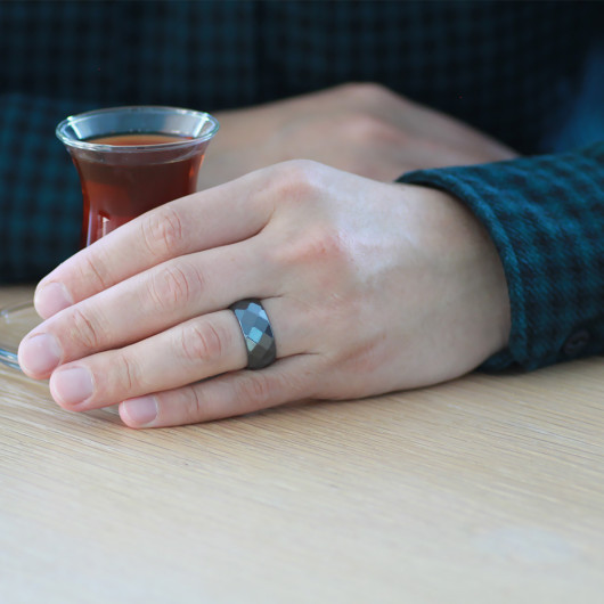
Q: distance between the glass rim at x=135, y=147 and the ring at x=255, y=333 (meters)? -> about 0.072m
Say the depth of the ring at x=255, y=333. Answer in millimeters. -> about 423mm
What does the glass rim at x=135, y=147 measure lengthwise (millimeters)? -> about 55mm
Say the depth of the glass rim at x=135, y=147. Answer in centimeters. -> about 41.3cm
